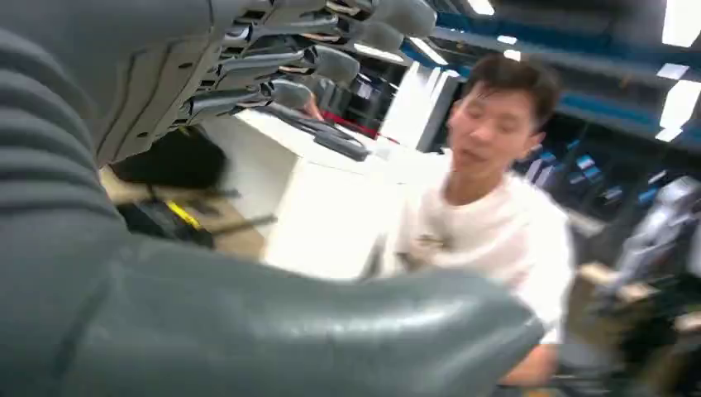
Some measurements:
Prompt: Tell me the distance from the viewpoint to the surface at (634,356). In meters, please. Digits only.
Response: 1.502

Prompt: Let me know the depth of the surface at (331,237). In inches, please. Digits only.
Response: 18.6

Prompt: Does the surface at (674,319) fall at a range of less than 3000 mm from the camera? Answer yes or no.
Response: Yes.

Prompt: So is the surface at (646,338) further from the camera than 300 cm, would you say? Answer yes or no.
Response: No.

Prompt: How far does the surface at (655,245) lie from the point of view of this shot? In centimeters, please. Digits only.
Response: 150.2

